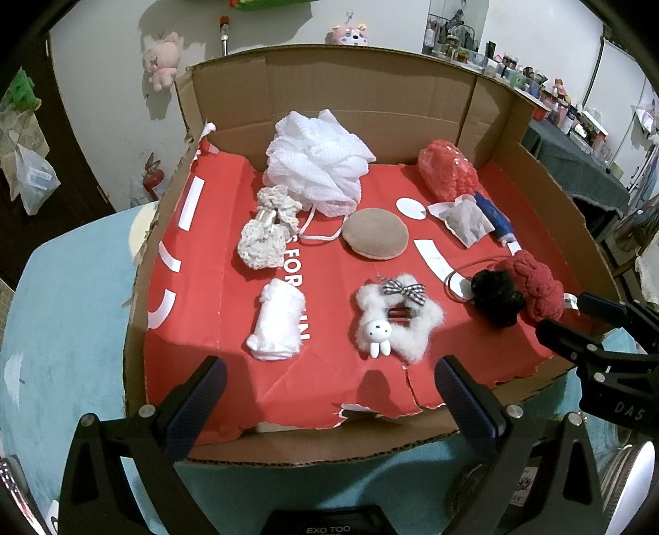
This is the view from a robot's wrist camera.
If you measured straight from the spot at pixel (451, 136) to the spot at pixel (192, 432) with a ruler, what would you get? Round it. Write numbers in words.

thirteen inches

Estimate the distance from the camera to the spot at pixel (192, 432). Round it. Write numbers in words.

three inches

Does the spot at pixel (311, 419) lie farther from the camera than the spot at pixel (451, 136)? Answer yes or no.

no

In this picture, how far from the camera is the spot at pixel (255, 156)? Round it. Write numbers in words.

nine inches

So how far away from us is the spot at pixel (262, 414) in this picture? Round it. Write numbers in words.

five inches

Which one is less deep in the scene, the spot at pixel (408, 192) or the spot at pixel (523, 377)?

the spot at pixel (523, 377)

